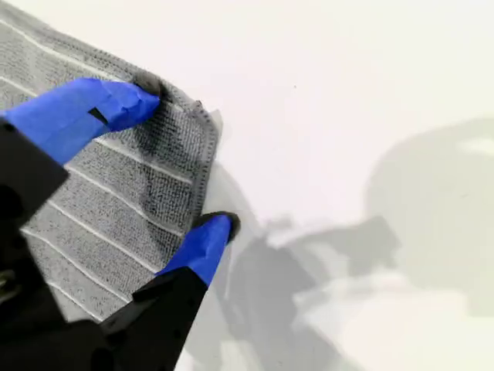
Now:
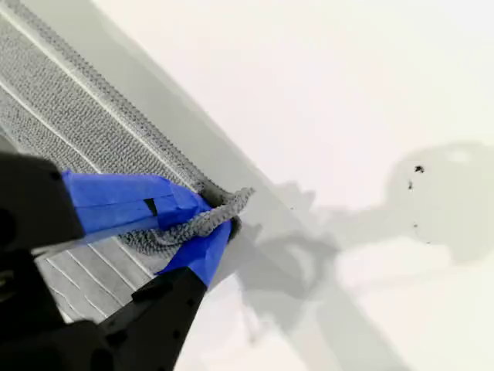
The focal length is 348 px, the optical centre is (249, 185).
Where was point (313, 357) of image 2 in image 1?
out of view
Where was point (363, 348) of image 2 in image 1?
out of view
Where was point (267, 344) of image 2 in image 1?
out of view
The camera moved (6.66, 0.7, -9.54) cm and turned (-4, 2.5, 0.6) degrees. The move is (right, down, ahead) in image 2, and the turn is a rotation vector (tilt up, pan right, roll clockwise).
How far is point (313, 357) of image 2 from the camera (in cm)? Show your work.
Match in image 1: out of view, so can't triangulate
Depth ~ 21.0 cm
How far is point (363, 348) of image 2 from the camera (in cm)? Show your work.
Match in image 1: out of view, so can't triangulate
Depth ~ 19.8 cm
